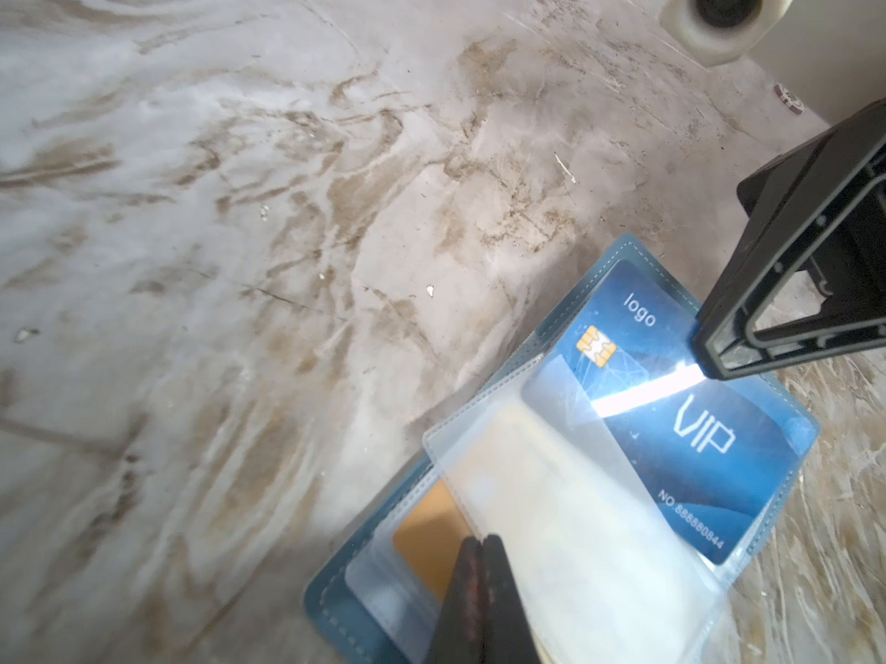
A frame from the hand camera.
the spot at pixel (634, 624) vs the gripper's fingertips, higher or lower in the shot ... lower
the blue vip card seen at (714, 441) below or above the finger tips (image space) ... above
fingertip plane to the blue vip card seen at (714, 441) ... 1.4 inches
